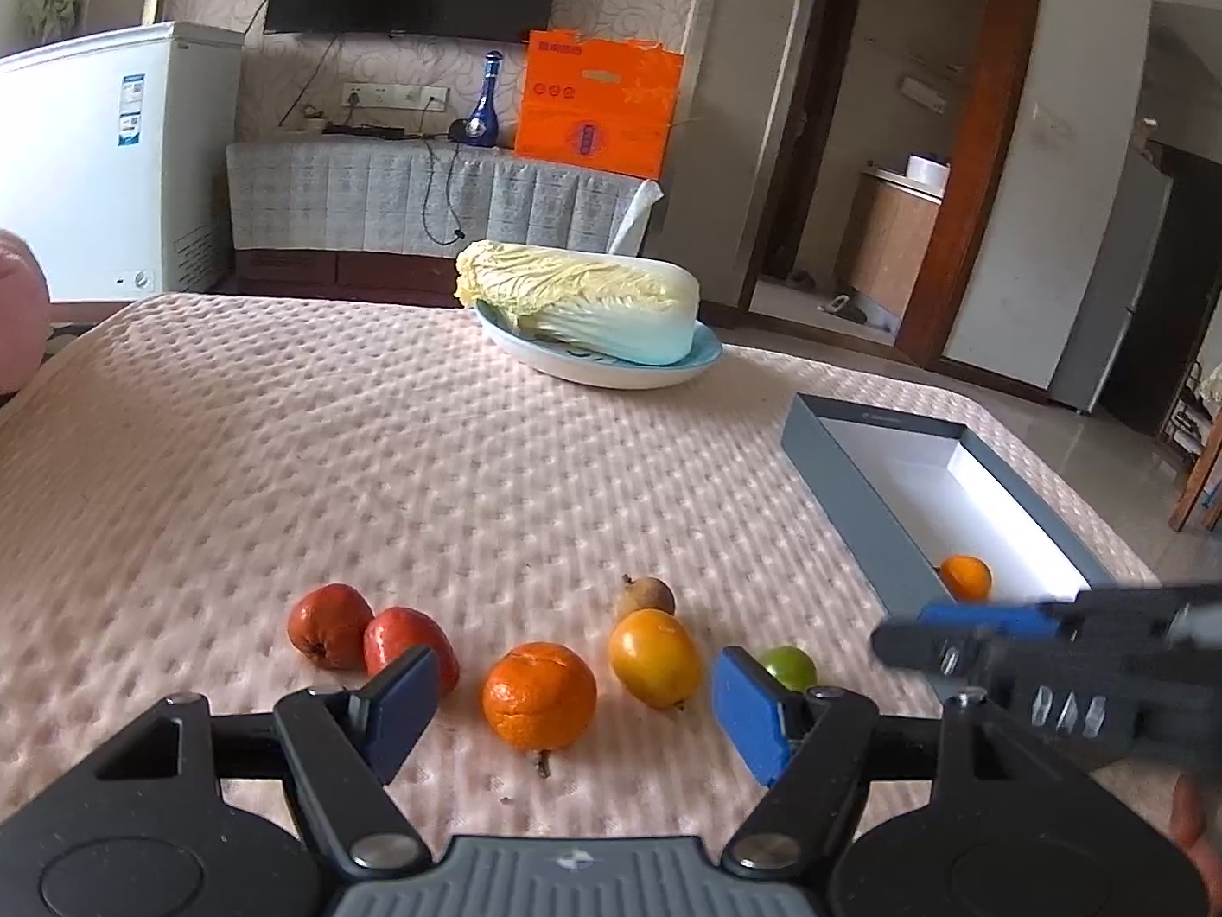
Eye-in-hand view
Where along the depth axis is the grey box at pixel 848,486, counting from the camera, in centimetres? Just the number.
35.7
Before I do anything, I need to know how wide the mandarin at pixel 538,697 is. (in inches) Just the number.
1.5
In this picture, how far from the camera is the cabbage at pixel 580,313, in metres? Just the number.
0.479
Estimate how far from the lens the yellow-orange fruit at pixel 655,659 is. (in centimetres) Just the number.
23.0
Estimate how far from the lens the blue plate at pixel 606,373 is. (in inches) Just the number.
17.6
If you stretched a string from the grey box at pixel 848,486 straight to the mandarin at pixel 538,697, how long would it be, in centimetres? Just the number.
24.3
